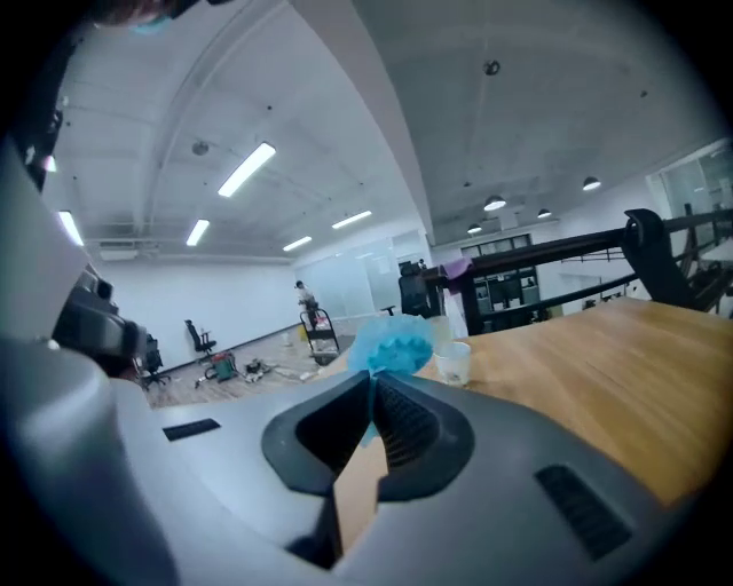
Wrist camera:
If you stretched a string from the spot at pixel (236, 282) straight to the spot at pixel (263, 219), how long would it be? approx. 2.21 meters
If I'm looking through this camera, how far away is the spot at pixel (331, 168)? approx. 3.39 meters
In this picture, how far from the camera is the spot at pixel (394, 261)? approx. 5.41 meters
Determine the distance from the spot at pixel (281, 323) to the spot at pixel (331, 168). approx. 5.36 meters
Tell me if the spot at pixel (263, 219) is beyond 10 meters from the camera. Yes or no? no
